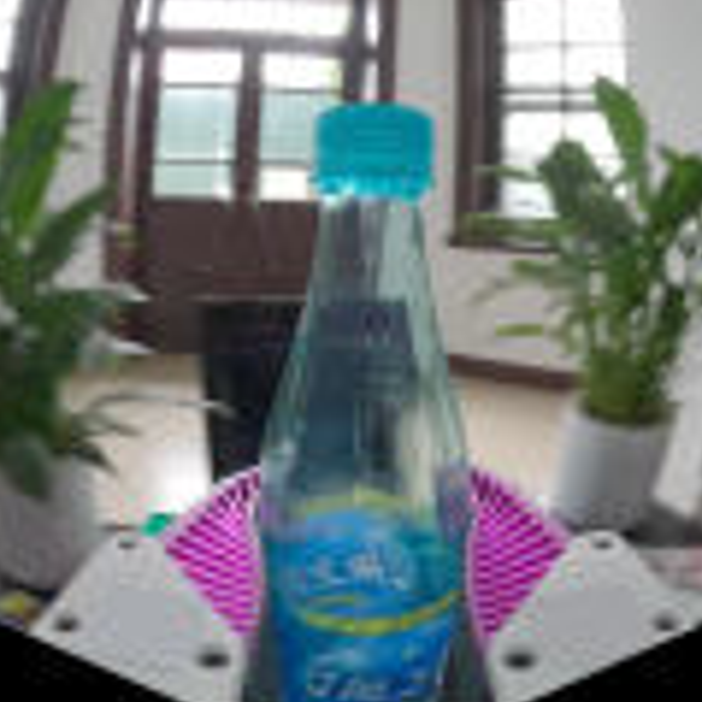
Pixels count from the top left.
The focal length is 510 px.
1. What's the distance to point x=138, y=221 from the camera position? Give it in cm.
Approximately 336 centimeters.
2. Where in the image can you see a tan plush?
I can't spot any tan plush.
